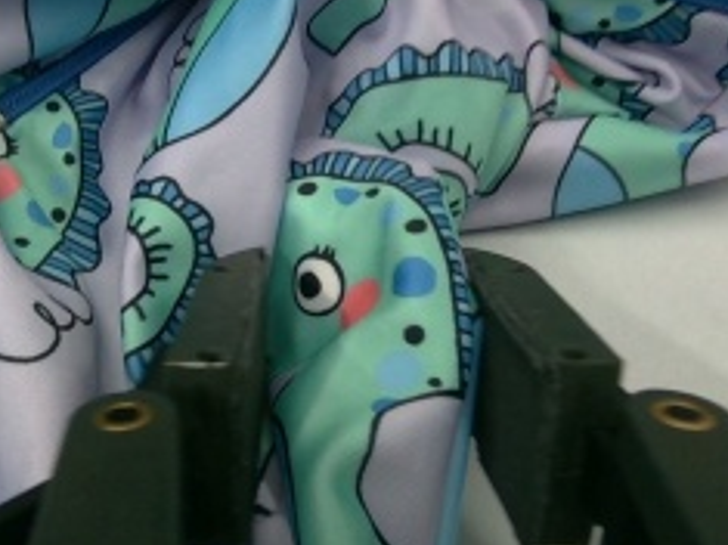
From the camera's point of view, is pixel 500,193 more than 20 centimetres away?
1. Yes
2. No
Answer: 2
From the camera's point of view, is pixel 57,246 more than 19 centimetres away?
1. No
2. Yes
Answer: 1
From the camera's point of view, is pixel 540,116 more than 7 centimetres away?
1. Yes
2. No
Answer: 1
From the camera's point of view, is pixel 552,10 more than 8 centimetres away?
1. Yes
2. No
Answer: 1
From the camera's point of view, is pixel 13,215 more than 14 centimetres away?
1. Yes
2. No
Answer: 2
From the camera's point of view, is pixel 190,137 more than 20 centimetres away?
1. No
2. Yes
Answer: 1
